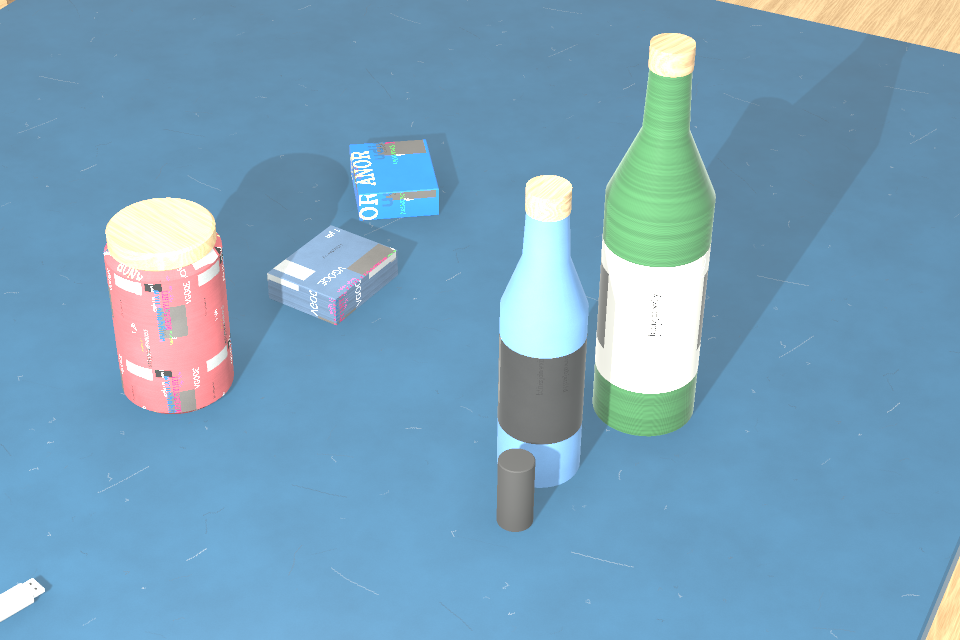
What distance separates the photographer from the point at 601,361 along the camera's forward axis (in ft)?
4.16

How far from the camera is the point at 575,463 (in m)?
1.24

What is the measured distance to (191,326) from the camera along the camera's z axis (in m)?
1.25

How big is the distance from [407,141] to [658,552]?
1.762 ft

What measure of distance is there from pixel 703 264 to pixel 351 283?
314mm

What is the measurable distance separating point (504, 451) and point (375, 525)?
105 millimetres

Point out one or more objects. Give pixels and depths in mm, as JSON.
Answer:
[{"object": "cylinder", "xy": [515, 489], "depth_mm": 1172}]

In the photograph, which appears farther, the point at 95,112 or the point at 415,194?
the point at 95,112

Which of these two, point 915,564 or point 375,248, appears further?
point 375,248

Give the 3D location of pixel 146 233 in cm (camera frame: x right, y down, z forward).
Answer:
(-23.6, -6.1, 123.1)

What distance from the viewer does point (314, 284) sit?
1.39 m

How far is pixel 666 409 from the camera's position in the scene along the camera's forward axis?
1.27m

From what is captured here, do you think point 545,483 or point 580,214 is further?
point 580,214

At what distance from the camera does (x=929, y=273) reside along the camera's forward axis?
1.46 m

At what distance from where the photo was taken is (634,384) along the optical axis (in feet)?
4.12

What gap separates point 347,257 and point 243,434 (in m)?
0.21

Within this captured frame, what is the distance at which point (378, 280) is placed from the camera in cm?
142.1

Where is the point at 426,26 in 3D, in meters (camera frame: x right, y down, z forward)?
(-0.056, -0.306, 1.818)
